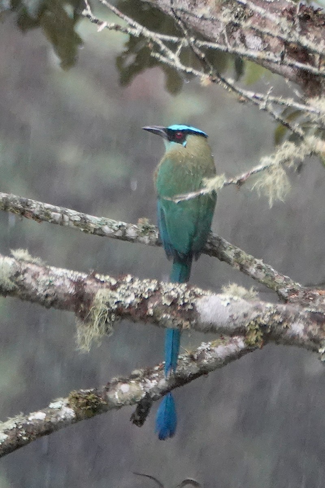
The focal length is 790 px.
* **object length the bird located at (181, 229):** 42.0 centimetres
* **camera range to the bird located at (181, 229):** 105.9 centimetres
